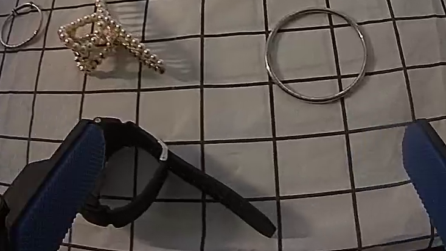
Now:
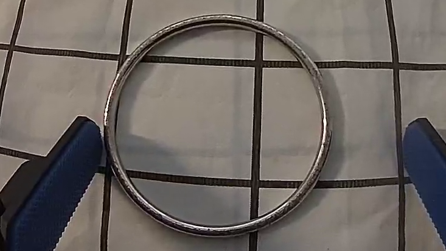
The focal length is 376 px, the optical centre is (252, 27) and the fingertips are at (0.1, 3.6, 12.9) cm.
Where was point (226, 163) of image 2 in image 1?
[324, 70]
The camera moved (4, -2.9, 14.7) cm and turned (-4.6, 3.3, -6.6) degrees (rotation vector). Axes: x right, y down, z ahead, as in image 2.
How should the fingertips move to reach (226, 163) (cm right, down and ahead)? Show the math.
Match in image 1: (324, 70)
Lens distortion: small
With the camera's turn undone = (324, 70) rotated by (4.6, -3.3, 6.6) degrees = (298, 46)
Disparity in y = 46 - 163 = -117 px
Pixels from centre = 46 - 27 = 19 px
Depth = (focal length * move down - pixels from centre * move ahead) / disparity = (376 * (-2.9) - 19 * 14.7) / (-117) = (-1090.4 - 279.3) / (-117) = -1369.7 / (-117) = 11.7 cm
Right of the camera: about -0.9 cm
Down from the camera: about 4.4 cm
Offset = (right, down, depth) - fingertips = (-0.9, 4.4, 11.7) - (0.1, 3.6, 12.9) = (-1.0, 0.8, -1.2) cm
Would closing now pinch that exact spot? yes
